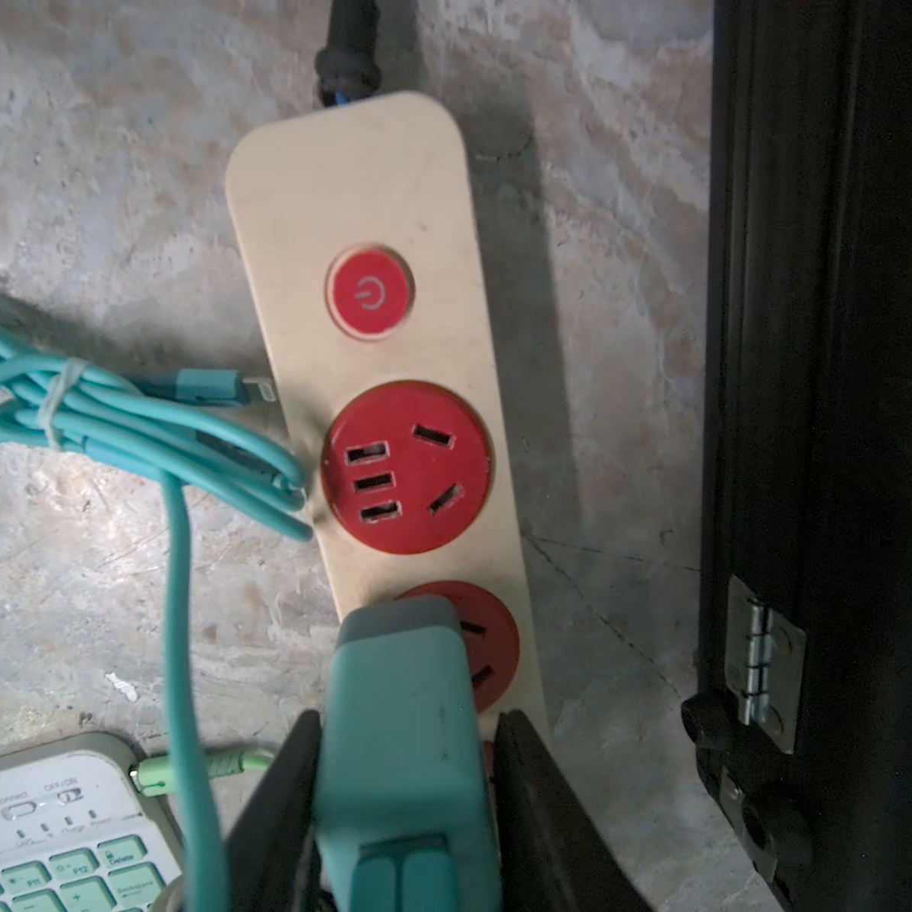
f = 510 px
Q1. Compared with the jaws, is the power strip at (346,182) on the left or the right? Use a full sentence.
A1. Relative to the gripper, the power strip at (346,182) is on the left.

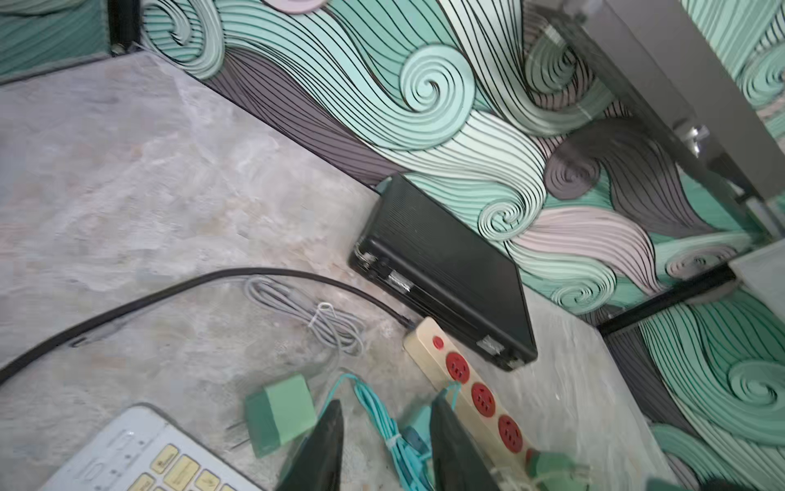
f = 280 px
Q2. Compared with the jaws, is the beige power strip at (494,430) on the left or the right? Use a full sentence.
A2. Relative to the gripper, the beige power strip is on the right.

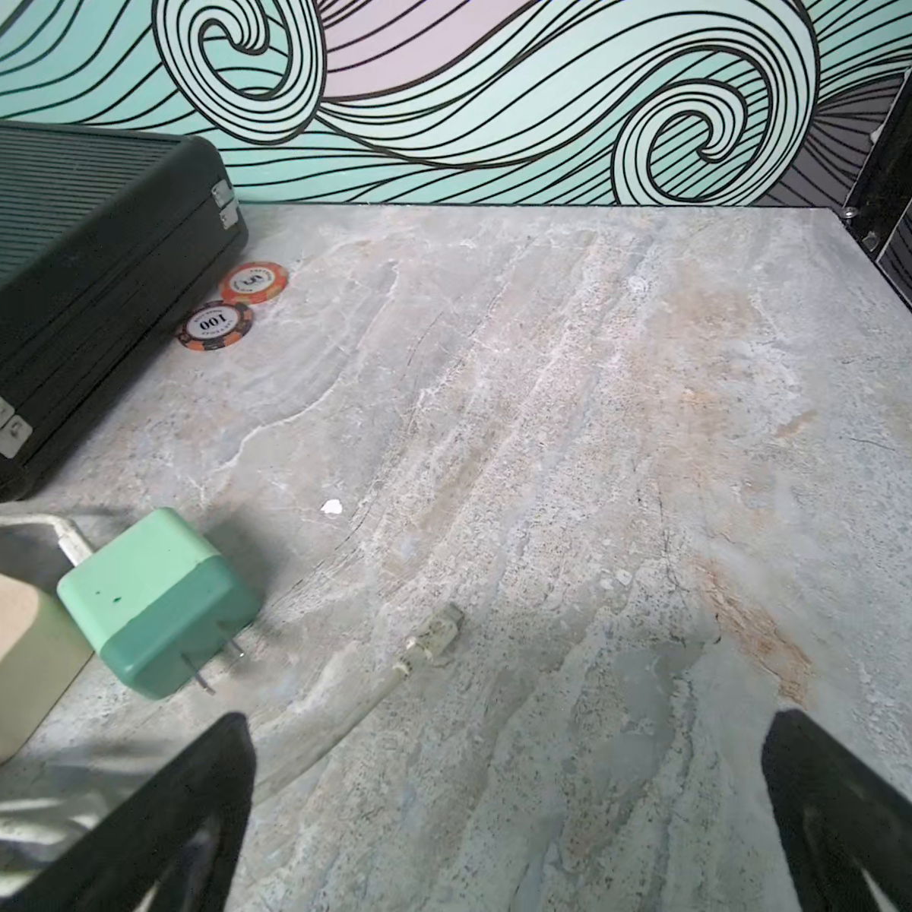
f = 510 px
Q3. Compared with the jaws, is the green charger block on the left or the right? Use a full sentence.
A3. Relative to the gripper, the green charger block is on the left.

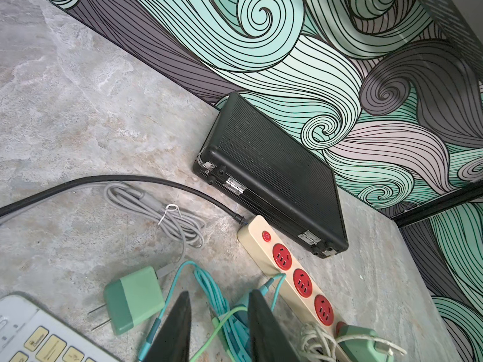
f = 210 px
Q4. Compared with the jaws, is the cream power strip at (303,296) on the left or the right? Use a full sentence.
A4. Relative to the gripper, the cream power strip at (303,296) is on the right.

